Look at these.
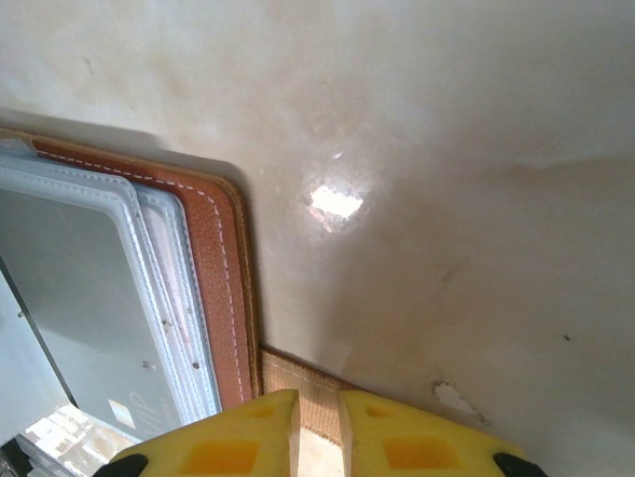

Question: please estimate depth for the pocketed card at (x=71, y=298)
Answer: 108 millimeters.

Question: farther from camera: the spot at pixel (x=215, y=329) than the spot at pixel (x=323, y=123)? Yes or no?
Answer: Yes.

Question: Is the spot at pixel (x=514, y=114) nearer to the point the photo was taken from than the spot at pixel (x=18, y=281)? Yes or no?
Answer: Yes.

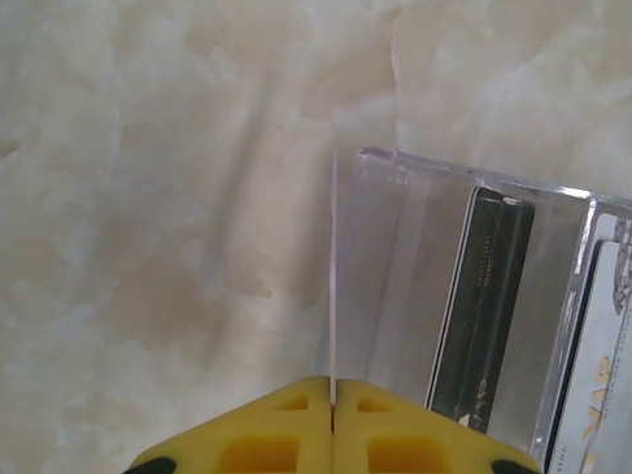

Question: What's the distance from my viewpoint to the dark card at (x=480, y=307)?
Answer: 145 millimeters.

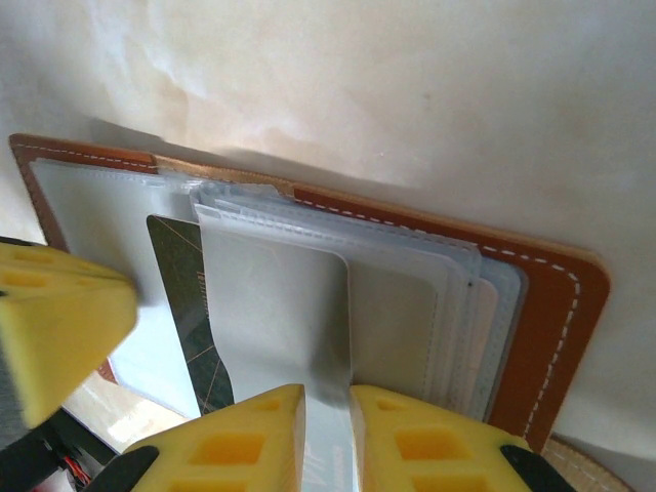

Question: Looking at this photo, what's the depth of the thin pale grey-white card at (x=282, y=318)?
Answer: 90 millimeters.

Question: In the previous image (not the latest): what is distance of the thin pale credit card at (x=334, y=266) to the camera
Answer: 198 millimeters.

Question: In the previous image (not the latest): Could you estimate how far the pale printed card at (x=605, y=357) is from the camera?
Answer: 158 millimeters.

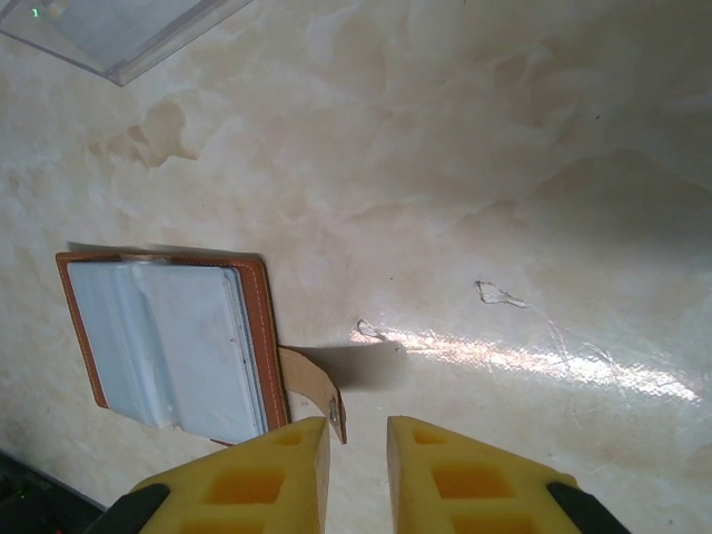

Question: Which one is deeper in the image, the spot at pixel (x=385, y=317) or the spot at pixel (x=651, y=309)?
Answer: The spot at pixel (x=385, y=317).

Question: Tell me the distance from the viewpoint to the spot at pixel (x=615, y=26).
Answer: 108 millimeters.

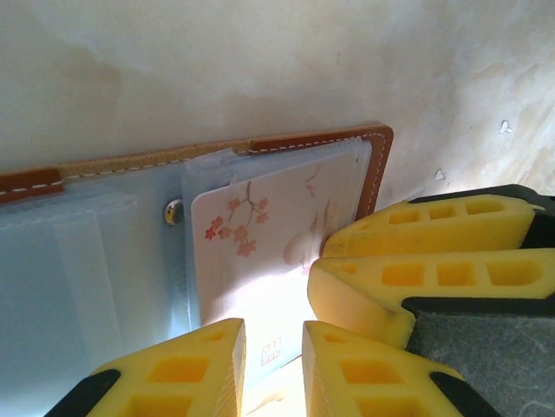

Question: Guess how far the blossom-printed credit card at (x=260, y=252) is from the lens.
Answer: 100 millimeters.

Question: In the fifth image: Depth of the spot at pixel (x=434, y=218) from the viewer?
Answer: 114 millimeters.

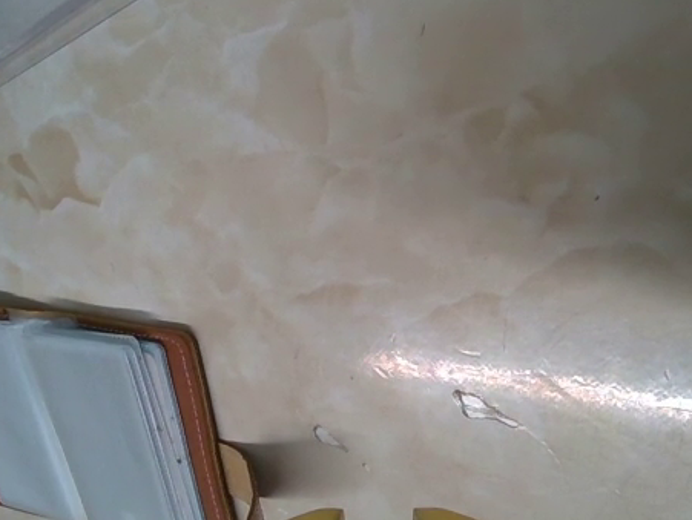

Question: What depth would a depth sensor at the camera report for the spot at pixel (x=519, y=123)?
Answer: 121 millimeters.

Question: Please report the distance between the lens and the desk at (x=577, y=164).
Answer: 117 millimeters.

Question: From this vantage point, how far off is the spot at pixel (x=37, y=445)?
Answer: 252 millimeters.

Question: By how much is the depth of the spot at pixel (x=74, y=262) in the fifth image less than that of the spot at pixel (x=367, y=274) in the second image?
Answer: 125 millimeters.

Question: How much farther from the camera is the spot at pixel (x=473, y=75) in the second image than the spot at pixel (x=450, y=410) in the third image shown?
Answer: 109 millimeters.

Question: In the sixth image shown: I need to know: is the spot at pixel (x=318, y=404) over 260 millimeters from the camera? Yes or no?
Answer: No.

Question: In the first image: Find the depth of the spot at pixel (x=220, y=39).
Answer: 65 millimeters.

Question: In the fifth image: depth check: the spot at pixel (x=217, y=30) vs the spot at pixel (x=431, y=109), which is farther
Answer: The spot at pixel (x=431, y=109).

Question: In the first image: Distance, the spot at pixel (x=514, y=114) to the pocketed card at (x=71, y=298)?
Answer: 108 millimeters.

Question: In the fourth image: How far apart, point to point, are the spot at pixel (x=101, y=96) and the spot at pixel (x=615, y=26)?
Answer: 215 millimeters.

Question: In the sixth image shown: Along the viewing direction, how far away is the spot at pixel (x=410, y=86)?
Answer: 132 millimeters.

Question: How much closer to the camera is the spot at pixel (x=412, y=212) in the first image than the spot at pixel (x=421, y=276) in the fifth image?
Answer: 22 millimeters.

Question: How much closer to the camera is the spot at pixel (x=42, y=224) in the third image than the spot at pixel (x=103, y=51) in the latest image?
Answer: 43 millimeters.

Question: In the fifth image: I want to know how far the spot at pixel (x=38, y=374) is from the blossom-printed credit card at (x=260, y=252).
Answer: 62 millimeters.

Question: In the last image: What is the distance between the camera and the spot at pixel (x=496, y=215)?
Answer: 129 millimeters.

